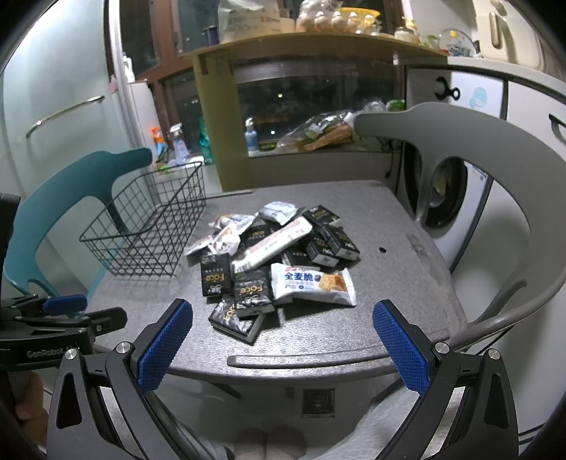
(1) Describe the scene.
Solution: A grey table holds a pile of small packaged items, many in dark wrappers, next to an empty black wire basket. Two chairs stand at the table, one teal and one grey, and a gripper with blue pads reaches in from the near side. Behind are a window, a shelf with household items and a white front-loading washing machine.
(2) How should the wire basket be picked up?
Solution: Grip it by its top rim and lift it gently, keeping it level.
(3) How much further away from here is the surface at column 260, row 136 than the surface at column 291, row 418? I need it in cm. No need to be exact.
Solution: approx. 57 cm
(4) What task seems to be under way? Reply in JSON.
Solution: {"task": "putting the packaged items from the table into the wire basket"}
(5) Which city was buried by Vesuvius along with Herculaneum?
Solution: Pompeii
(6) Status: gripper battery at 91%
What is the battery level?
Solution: The gripper battery is at 91%.
